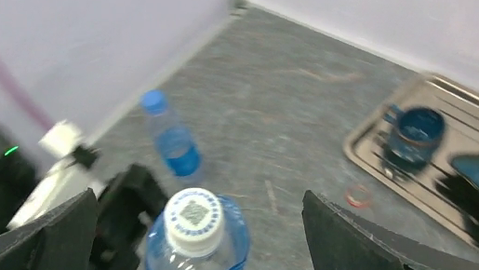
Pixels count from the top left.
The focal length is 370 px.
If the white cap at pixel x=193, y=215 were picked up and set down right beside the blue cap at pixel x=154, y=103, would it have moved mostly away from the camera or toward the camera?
Away from the camera
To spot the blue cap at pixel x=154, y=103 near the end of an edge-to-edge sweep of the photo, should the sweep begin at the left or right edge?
Right
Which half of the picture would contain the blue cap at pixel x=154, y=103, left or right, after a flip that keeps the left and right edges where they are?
Left
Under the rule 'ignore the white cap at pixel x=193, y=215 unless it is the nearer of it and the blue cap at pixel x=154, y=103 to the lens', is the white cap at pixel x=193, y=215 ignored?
No
